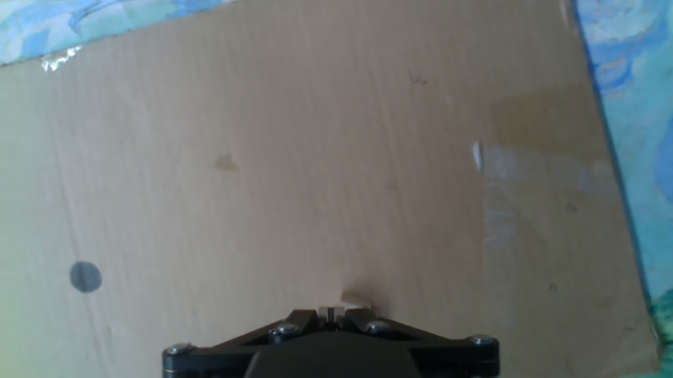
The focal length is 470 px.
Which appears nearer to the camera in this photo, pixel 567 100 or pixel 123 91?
pixel 567 100

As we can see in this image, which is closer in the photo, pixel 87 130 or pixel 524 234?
pixel 524 234

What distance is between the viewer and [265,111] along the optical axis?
12.44 inches

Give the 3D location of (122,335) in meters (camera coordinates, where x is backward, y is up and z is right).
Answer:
(-0.322, -0.102, -0.146)

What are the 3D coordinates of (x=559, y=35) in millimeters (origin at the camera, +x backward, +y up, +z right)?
(-304, 95, 140)

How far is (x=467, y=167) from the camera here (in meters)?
0.306

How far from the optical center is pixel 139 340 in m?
0.321

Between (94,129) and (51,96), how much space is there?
3.9 cm

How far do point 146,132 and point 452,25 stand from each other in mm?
215

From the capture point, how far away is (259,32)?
0.318 m

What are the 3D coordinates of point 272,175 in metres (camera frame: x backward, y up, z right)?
(-0.315, 0.006, -0.044)

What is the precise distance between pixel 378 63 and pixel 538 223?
0.478 ft

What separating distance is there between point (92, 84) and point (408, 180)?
224 millimetres

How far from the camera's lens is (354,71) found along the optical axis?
31.2cm

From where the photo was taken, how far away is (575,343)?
0.301 metres

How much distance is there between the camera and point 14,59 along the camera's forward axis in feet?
1.095

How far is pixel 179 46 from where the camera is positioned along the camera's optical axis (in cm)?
32.2

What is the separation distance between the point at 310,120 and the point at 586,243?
7.57 inches

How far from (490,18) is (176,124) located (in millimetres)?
218

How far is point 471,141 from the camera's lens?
306 mm
